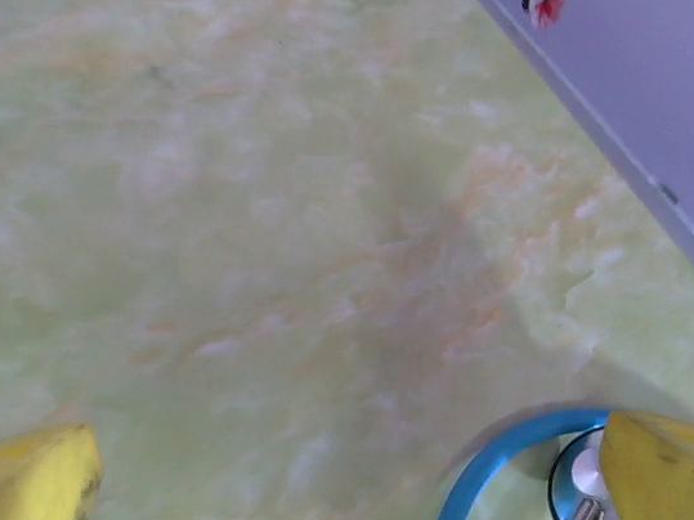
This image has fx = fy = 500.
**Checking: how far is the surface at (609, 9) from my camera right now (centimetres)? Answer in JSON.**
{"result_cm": 28.9}

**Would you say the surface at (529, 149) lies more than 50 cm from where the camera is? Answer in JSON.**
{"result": false}

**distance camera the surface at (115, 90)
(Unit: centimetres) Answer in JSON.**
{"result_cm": 23.8}

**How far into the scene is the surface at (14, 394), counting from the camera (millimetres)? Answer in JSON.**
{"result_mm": 180}

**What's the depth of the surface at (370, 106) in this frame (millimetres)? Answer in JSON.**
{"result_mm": 250}

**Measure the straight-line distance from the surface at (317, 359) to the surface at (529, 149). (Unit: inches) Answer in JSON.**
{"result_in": 5.8}

